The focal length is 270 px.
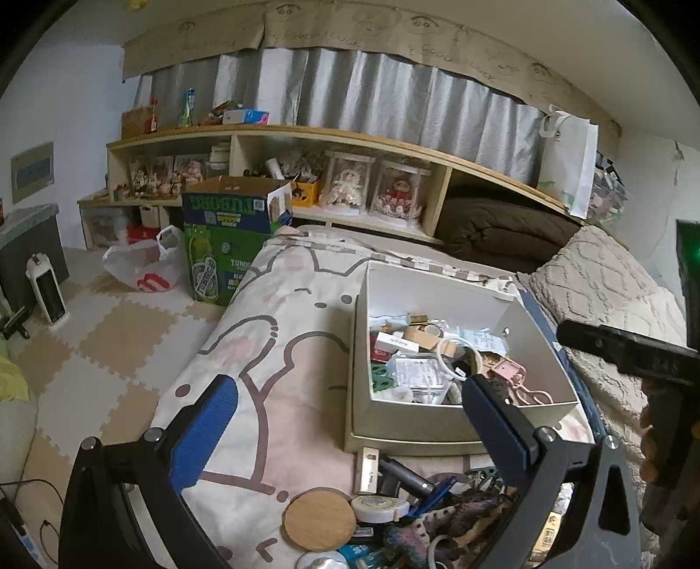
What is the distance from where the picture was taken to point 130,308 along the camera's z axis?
0.670 metres

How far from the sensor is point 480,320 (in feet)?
1.573

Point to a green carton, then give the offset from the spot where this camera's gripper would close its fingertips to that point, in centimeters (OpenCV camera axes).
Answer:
[228,245], offset (-32.3, -18.1, 53.5)

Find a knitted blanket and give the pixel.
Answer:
(613, 280)

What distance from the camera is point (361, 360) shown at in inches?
11.34

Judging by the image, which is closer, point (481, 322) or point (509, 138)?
point (481, 322)

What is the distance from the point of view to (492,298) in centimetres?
45.2

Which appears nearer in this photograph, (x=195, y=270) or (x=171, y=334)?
(x=171, y=334)

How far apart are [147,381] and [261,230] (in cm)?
48.0

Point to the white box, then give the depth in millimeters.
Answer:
(438, 423), 237 millimeters

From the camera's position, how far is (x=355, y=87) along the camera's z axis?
797 mm

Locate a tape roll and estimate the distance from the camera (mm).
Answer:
(381, 508), 197 mm

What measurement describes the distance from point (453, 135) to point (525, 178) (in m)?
0.374

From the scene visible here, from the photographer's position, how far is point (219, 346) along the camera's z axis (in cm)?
36.4

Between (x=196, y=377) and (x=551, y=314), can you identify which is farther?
(x=551, y=314)

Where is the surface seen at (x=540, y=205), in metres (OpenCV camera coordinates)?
(0.689, -0.340, 0.737)

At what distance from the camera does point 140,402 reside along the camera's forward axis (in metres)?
0.445

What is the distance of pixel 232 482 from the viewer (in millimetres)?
207

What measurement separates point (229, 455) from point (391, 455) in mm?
185

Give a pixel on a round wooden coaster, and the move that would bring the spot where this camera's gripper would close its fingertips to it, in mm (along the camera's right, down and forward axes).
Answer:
(320, 519), offset (-25, 167, 55)

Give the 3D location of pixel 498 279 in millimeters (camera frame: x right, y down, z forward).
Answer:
(419, -56, 665)

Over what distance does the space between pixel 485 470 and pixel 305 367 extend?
0.289m
